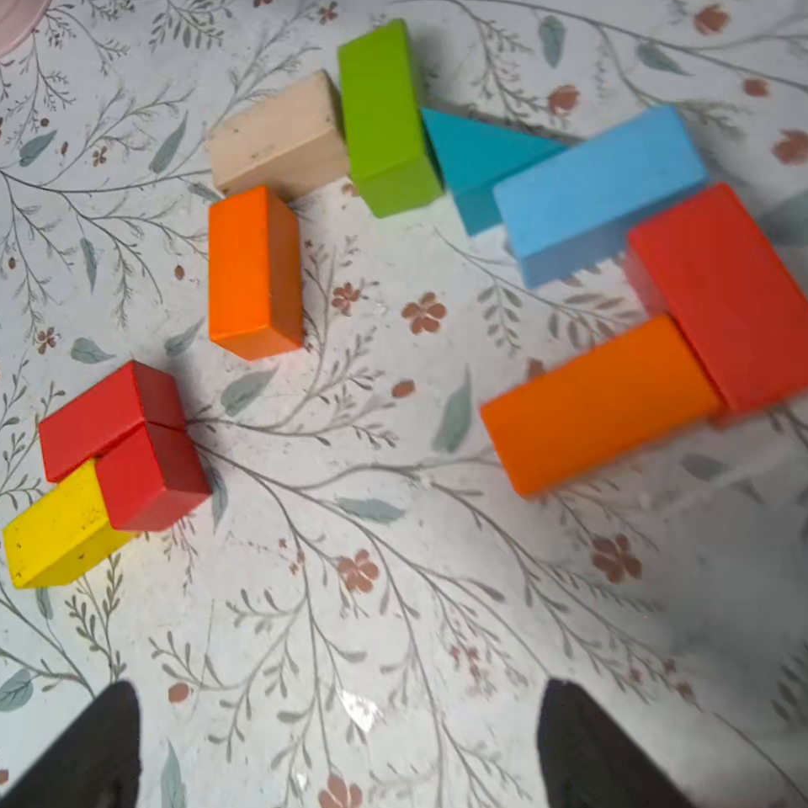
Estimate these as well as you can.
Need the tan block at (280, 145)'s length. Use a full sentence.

Lengthwise, the tan block at (280, 145) comes in at around 60 mm.

